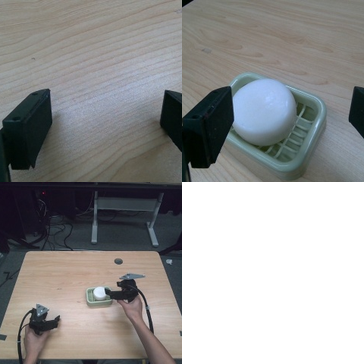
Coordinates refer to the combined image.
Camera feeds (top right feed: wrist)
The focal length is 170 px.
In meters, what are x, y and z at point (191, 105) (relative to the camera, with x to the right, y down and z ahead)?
(-0.118, 0.021, 0.243)

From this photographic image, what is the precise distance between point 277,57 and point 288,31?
0.230 feet

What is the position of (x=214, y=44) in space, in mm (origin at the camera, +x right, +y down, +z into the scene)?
(-114, -91, 323)

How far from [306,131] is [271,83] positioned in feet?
0.201

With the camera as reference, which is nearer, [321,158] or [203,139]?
[203,139]

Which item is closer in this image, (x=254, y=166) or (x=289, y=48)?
(x=254, y=166)

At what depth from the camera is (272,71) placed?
25.1 cm

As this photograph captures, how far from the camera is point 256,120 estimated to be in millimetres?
148

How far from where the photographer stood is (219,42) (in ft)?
1.060

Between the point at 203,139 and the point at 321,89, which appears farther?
the point at 321,89

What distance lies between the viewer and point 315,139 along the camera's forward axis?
0.154 meters

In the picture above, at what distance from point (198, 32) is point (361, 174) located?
0.381m

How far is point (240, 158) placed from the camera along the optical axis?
0.602ft

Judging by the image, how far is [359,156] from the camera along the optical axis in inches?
6.32

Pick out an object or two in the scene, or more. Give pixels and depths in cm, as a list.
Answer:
- dish [315, 108]: 17.0 cm
- soap [264, 110]: 15.2 cm

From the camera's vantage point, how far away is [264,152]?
15.2cm

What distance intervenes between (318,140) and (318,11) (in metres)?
0.258

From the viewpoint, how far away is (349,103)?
0.196 metres
